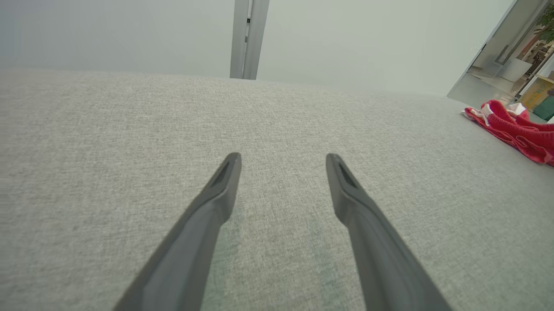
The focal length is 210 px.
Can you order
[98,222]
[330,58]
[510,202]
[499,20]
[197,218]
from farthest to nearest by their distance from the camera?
[499,20] → [330,58] → [510,202] → [98,222] → [197,218]

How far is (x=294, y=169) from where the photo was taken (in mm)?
159

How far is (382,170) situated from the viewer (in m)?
0.181

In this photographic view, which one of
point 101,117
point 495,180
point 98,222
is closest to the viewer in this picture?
point 98,222

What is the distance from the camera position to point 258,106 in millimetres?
225

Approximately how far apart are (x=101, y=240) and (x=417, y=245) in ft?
0.577

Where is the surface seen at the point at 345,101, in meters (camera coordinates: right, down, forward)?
(0.095, -0.065, 0.290)

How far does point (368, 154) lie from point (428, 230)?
0.076 metres

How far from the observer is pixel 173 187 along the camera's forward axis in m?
0.125

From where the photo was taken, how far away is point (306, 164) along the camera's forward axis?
16.5 centimetres

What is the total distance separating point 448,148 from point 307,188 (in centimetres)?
21.1

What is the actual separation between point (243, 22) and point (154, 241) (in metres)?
0.532

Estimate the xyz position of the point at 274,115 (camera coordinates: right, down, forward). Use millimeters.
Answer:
(-3, -35, 216)

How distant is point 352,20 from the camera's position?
585 millimetres

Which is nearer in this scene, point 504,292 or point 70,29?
point 504,292

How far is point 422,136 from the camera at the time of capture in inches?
9.91

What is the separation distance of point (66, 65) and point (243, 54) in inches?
15.48

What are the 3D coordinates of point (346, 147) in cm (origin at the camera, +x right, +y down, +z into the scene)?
(6.4, -0.1, 19.5)

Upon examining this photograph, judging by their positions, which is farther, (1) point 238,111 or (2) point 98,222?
(1) point 238,111

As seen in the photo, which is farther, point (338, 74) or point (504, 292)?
point (338, 74)

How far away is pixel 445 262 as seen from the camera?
0.126 metres

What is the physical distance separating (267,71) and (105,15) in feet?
1.241

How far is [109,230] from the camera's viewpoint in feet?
0.326
